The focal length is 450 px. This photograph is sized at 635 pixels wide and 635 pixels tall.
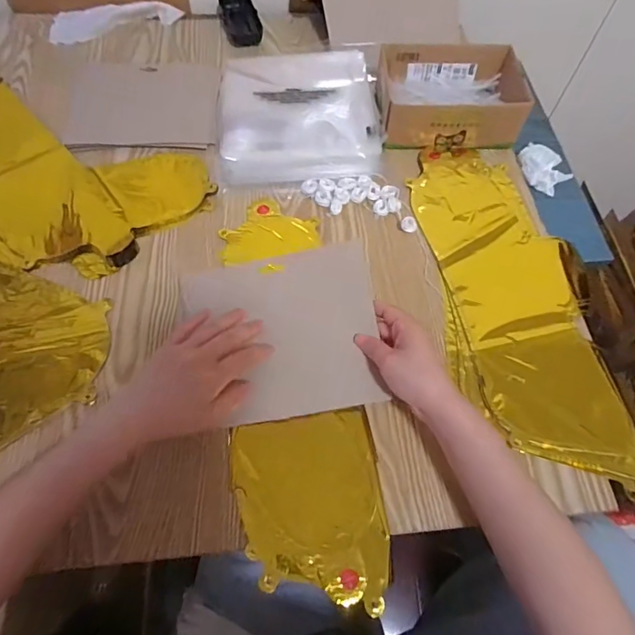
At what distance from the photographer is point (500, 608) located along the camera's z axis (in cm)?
43.8

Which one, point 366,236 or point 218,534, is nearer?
point 218,534

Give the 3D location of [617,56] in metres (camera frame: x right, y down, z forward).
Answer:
(0.825, -0.718, 1.235)

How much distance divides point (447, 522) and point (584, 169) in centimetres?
141.4

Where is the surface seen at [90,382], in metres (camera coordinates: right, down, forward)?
(-0.230, 0.066, 0.454)

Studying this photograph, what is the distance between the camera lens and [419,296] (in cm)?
51.4

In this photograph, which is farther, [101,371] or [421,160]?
[421,160]

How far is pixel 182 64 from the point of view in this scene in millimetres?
693

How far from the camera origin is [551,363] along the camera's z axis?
0.475 metres

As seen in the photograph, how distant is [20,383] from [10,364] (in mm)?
25

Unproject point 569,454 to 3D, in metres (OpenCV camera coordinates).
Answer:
(0.244, 0.133, 0.436)

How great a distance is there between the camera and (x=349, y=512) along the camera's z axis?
15.87 inches

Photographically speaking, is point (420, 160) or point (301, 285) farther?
point (420, 160)

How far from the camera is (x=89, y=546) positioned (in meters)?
0.386

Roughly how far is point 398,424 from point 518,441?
11.7 centimetres

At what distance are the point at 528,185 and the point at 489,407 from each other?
1.072ft

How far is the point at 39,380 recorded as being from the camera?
452 millimetres

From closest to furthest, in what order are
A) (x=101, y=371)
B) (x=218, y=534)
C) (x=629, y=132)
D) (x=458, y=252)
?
(x=218, y=534), (x=101, y=371), (x=458, y=252), (x=629, y=132)

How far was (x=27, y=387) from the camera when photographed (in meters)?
0.448

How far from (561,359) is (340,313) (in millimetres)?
240

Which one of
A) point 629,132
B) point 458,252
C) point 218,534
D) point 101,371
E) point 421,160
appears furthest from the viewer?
point 629,132

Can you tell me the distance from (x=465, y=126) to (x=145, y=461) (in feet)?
1.810

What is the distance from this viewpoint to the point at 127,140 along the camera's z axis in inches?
24.08
